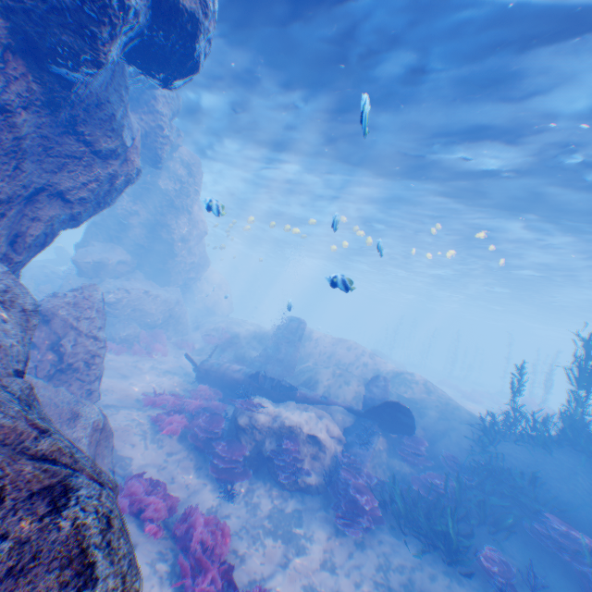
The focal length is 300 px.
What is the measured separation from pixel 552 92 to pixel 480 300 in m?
42.2

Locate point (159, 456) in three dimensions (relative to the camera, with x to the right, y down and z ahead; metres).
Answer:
(-4.40, 5.18, 9.55)

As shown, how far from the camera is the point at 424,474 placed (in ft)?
34.3

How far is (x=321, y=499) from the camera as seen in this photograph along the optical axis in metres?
9.61

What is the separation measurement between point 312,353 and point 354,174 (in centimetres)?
1137

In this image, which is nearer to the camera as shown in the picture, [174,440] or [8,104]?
[8,104]

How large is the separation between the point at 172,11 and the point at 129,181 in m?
4.79

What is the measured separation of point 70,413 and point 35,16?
24.0ft

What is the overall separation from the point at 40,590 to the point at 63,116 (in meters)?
7.90

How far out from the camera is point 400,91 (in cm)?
1027

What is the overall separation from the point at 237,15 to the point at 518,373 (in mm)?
16423

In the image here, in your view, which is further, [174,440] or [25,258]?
[174,440]

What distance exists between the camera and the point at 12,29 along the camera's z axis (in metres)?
4.82

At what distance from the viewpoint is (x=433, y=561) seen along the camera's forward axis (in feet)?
25.6

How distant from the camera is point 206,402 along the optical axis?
1303 cm

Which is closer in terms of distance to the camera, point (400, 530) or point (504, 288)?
point (400, 530)

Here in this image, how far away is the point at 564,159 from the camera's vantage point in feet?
37.6

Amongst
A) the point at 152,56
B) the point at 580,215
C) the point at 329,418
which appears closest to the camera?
the point at 152,56

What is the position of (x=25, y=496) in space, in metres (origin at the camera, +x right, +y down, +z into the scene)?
(-1.89, 1.40, 2.07)

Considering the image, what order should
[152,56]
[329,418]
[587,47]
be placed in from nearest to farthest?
[152,56] → [587,47] → [329,418]

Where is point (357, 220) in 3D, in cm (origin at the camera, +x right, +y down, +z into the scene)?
(507, -621, 2439)

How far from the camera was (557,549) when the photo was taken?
7699 millimetres

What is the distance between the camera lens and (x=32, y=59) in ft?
17.0
